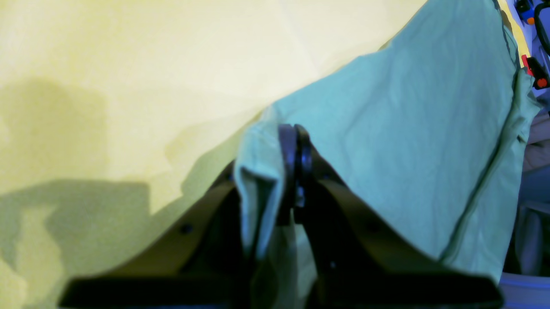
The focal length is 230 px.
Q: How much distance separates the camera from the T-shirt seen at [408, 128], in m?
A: 0.19m
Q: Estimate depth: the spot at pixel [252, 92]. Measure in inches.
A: 5in
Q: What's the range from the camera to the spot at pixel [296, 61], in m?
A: 0.14m
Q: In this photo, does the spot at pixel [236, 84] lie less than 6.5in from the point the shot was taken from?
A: yes
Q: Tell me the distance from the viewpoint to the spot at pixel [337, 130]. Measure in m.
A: 0.15m
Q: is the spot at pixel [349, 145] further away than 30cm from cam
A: no
